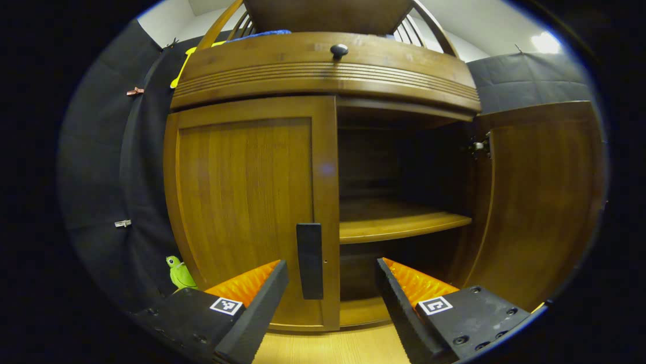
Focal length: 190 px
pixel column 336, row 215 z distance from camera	0.256 meters
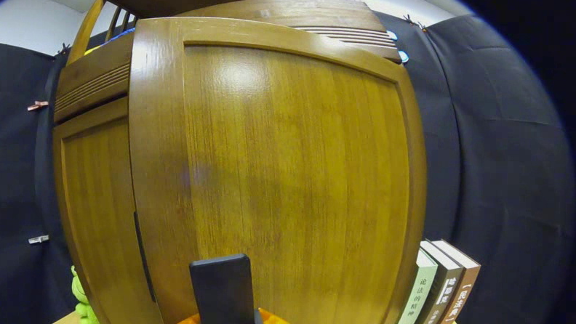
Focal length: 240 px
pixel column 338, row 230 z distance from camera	0.176 meters
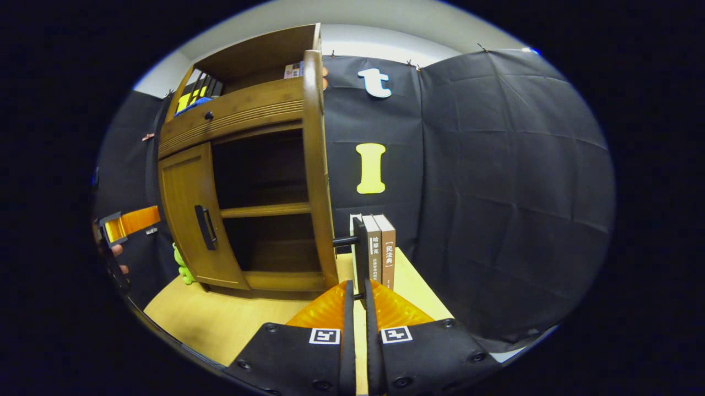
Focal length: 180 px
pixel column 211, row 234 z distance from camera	0.367 meters
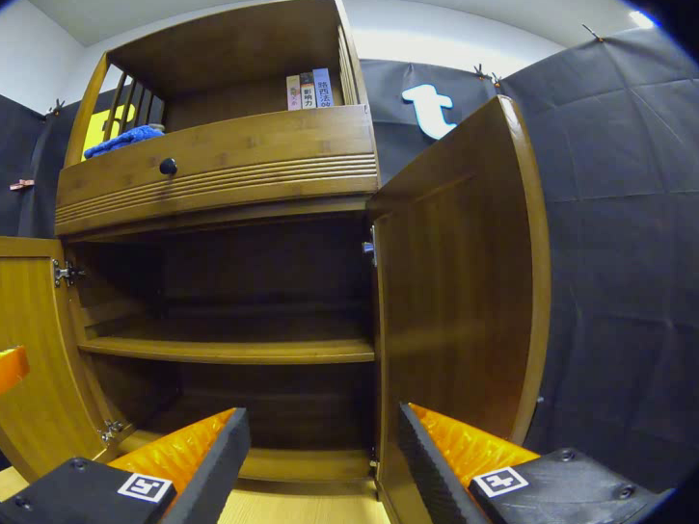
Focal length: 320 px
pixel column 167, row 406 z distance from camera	0.659 meters
